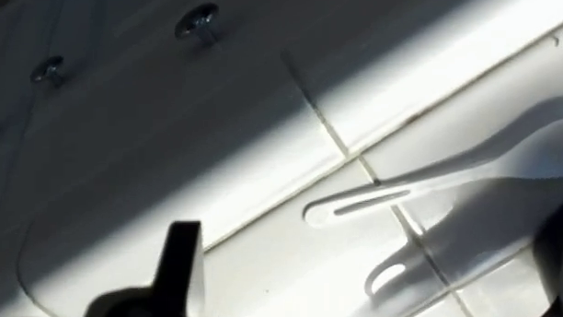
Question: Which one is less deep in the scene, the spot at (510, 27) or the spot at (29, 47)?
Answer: The spot at (510, 27).

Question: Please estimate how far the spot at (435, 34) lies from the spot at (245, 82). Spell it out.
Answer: Nine centimetres.

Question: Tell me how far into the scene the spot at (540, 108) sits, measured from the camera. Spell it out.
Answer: Thirty centimetres.

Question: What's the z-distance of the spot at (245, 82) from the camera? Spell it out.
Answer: Thirty-two centimetres.

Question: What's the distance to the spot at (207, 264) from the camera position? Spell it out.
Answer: Thirty-two centimetres.

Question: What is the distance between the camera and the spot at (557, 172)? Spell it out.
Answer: Thirty-two centimetres.

